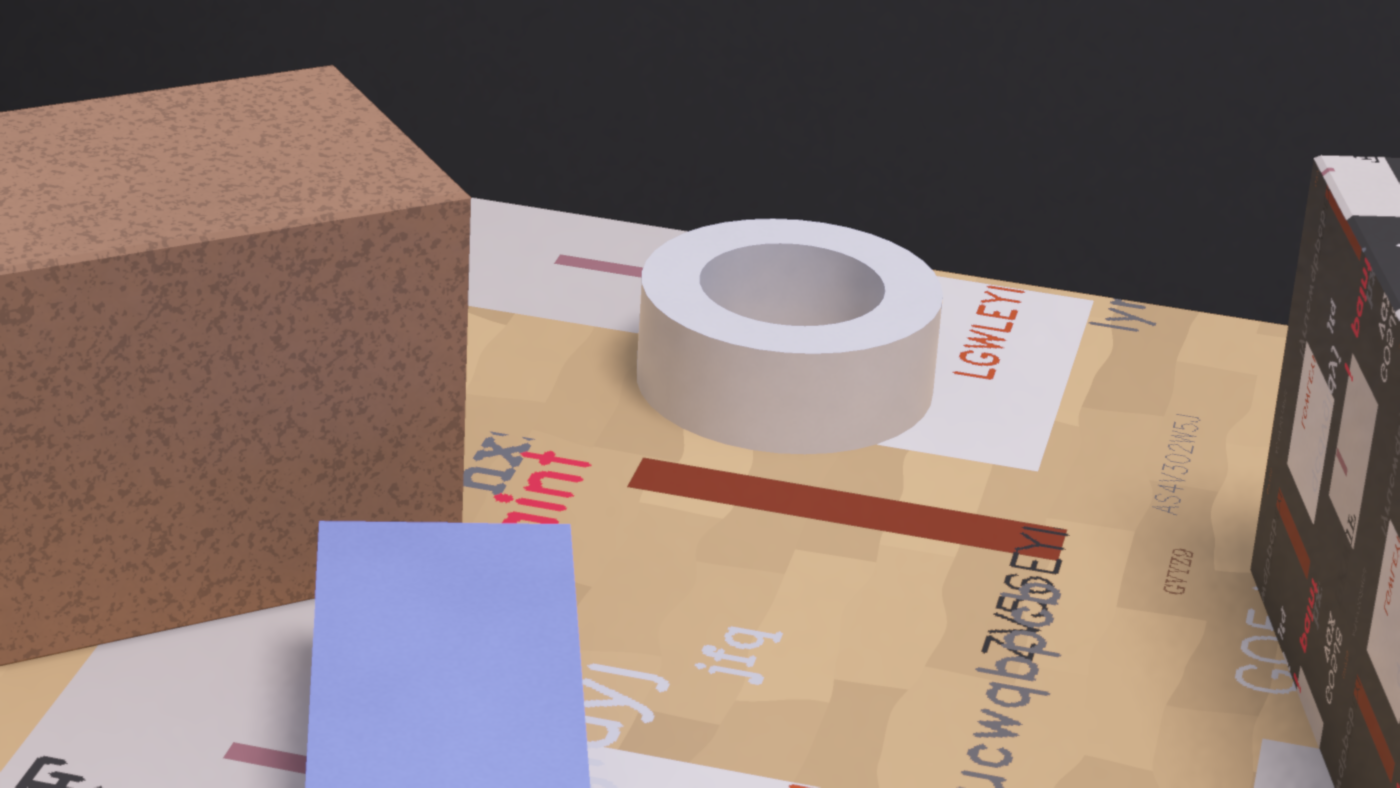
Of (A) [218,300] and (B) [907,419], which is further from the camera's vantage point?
(B) [907,419]

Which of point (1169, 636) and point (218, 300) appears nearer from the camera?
point (218, 300)

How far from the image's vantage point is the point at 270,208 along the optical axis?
0.488 meters

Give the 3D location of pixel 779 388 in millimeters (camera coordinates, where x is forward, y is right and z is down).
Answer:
(560, 13, -1)

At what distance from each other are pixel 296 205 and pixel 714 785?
0.338 ft

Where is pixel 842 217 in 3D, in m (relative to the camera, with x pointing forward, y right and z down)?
(0.870, 0.037, -0.045)

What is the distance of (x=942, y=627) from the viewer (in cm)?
52.0

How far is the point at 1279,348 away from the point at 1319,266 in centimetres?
11.1

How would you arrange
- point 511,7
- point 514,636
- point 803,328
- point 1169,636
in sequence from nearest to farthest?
1. point 514,636
2. point 1169,636
3. point 803,328
4. point 511,7

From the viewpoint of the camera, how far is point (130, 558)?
19.57 inches

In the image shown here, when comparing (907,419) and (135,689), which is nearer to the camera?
(135,689)

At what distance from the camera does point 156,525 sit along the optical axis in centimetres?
49.7

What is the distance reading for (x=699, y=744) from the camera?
1.601 feet

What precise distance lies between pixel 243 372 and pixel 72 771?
0.063 meters

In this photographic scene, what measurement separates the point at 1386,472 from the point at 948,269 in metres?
0.409

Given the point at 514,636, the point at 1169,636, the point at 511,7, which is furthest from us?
the point at 511,7

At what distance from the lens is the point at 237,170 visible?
1.637 ft

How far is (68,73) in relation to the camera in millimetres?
906

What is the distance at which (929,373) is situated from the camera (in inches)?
22.72

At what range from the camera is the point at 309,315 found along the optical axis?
49.3cm

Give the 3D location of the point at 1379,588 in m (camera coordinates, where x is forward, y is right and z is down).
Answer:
(0.465, 0.093, 0.027)

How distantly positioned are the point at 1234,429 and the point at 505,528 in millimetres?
151

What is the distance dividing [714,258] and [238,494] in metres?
0.118
